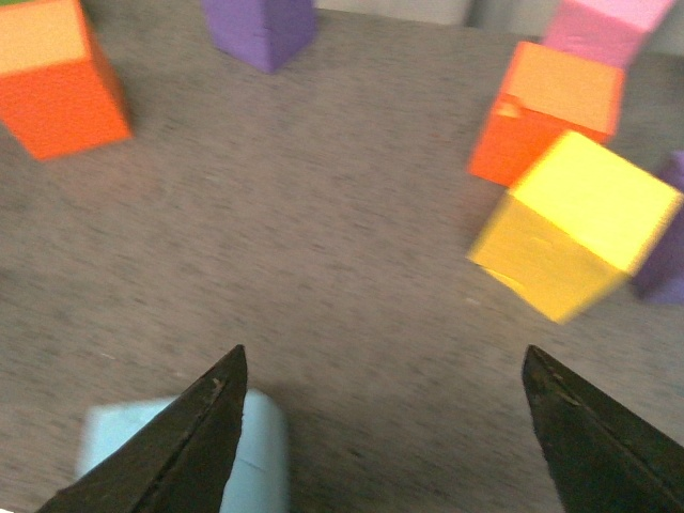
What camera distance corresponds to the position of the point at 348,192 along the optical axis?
0.875 ft

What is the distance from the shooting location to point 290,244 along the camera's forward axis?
0.818ft

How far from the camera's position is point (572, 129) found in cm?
21.9

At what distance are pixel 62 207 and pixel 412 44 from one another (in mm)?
277

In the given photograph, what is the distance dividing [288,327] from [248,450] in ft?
0.29

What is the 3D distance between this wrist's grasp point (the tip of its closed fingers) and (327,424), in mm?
117

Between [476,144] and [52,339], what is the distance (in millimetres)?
275

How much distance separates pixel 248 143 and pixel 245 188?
1.49 inches

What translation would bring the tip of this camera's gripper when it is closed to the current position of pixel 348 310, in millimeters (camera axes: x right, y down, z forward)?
(-4, 4, 129)

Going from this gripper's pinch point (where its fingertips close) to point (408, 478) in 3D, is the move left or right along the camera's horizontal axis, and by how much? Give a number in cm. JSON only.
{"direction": "right", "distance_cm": 2.2}

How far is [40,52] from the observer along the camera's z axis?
23.3 centimetres

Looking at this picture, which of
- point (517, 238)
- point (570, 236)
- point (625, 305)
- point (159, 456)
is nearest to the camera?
point (159, 456)

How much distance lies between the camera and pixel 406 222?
0.840 ft

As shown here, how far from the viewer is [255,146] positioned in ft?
0.94

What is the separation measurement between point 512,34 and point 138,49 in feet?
0.98

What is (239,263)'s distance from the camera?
9.56 inches

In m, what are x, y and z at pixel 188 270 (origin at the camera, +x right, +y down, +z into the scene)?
(-0.087, 0.005, 0.240)

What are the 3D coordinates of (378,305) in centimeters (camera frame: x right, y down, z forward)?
(2.0, 2.4, 23.1)

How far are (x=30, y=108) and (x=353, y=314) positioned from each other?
21.8 cm

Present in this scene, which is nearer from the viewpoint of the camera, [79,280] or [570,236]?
[570,236]

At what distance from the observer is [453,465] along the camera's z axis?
0.19 m

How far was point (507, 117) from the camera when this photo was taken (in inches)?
8.92

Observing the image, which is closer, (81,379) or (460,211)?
(81,379)

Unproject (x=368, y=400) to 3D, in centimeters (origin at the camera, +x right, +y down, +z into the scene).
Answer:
(1.2, 6.8, 20.8)

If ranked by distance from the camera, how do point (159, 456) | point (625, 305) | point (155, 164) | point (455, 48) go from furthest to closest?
point (455, 48) > point (155, 164) > point (625, 305) > point (159, 456)

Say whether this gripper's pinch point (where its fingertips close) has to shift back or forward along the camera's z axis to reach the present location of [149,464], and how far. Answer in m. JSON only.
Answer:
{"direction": "back", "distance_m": 0.037}

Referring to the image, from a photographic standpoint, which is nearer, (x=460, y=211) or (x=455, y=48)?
(x=460, y=211)
